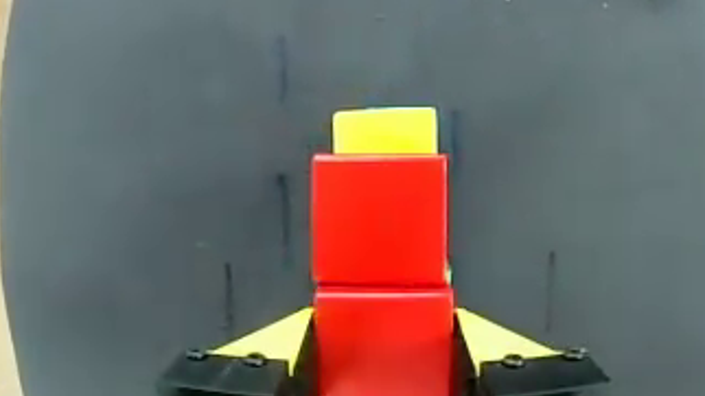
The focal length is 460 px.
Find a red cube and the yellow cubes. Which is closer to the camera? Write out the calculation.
Red cube: at (384, 353), depth ≈ 9.8 cm
Yellow cubes: at (384, 134), depth ≈ 13.5 cm
Comparison: 9.8 < 13.5
Closer: red cube
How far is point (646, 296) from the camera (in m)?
0.21
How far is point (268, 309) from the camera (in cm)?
22.0
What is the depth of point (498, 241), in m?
0.21
